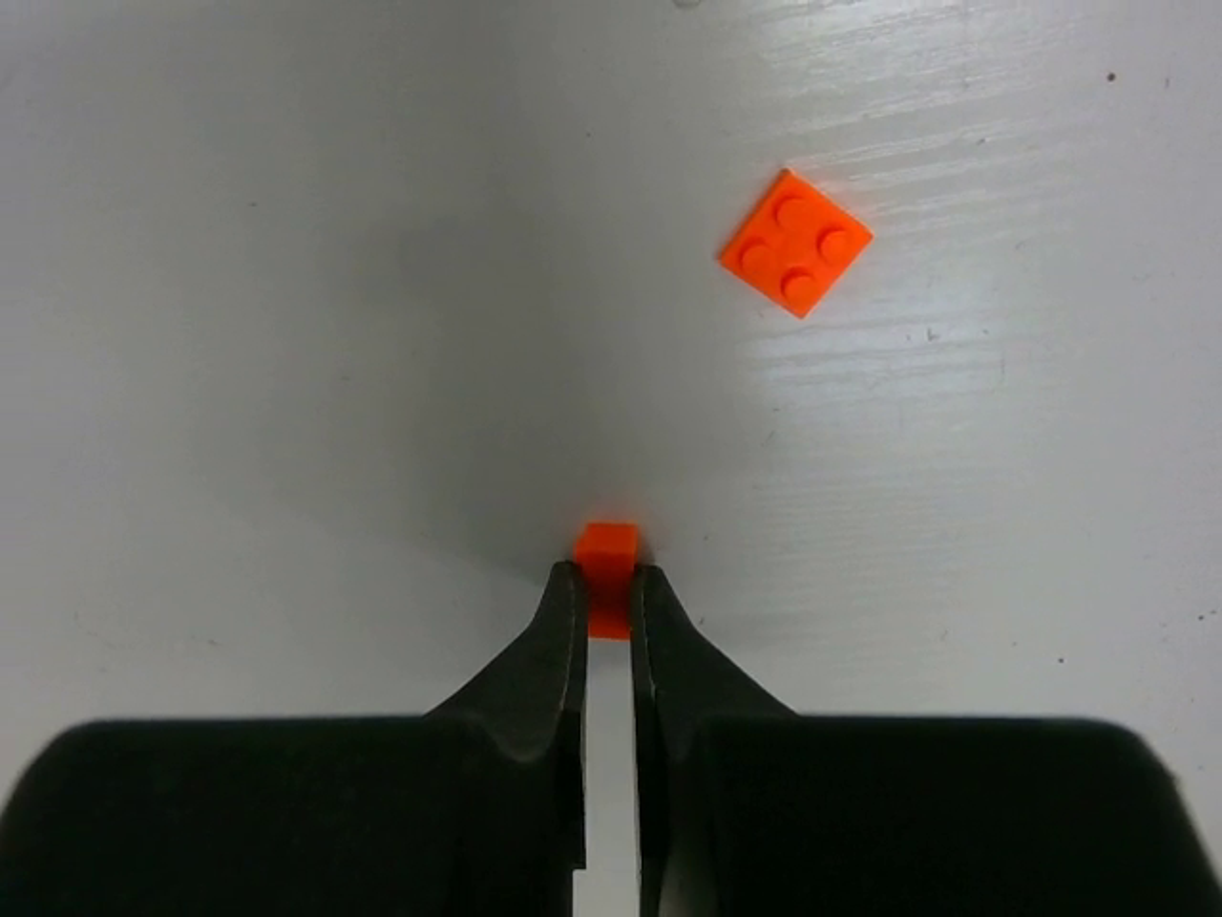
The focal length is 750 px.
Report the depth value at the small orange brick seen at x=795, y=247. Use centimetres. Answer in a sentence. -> The small orange brick seen at x=795, y=247 sits 10.9 centimeters from the camera.
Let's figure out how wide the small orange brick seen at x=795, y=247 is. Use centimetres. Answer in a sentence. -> To fit around the small orange brick seen at x=795, y=247, the fingers should spread 1.6 centimeters.
